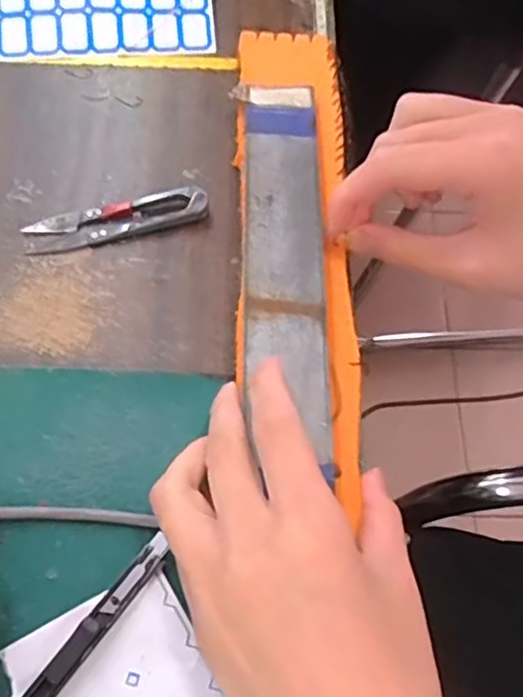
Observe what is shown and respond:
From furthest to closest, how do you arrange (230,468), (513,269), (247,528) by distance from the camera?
(513,269) > (230,468) > (247,528)

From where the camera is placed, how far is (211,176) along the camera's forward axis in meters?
0.385

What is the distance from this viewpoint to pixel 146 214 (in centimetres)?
36.3

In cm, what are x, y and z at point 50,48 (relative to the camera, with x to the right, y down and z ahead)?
(-13.7, -19.1, 42.4)

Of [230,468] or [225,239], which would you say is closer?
[230,468]

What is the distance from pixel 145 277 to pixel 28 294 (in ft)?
0.208

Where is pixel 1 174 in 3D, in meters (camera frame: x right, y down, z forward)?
(-0.153, -0.100, 0.376)

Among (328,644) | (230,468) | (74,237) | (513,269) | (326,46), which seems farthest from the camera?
(326,46)

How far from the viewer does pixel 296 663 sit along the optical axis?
196 millimetres

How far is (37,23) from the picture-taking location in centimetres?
42.7

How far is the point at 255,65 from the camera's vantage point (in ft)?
1.342

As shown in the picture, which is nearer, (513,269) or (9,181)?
(513,269)

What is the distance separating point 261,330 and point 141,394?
2.67 inches

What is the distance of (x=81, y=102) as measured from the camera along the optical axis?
409 millimetres

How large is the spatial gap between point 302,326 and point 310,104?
6.07 inches

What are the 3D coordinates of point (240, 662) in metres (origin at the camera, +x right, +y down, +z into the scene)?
(-0.007, 0.109, 0.205)

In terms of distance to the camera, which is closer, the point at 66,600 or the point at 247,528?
the point at 247,528

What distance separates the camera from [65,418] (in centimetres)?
30.2

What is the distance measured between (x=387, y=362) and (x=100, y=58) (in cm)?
78.3

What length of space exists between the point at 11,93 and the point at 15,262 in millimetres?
129

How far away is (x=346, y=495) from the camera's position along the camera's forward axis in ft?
0.899

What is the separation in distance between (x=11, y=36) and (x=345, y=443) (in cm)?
34.4

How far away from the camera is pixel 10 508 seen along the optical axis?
27.4 centimetres
